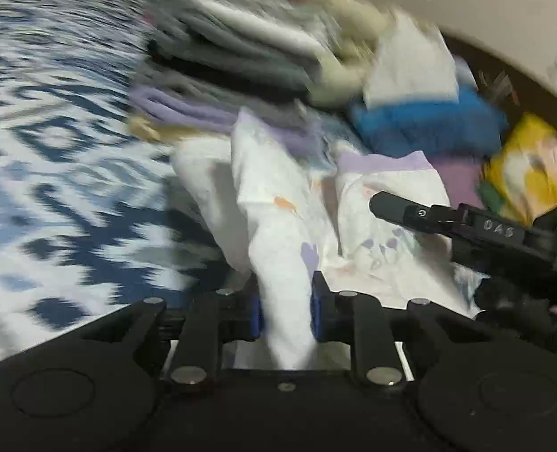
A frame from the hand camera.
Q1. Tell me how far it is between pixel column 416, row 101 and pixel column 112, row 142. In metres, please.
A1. ~0.821 metres

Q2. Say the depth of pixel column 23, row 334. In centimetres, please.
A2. ~13.2 centimetres

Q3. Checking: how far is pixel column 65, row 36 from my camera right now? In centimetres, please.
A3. ~46.7 centimetres

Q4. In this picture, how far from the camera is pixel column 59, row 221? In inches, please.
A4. ~7.9 inches

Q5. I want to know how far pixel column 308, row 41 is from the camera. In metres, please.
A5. ~0.367 metres

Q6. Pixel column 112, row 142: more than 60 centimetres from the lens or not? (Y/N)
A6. N

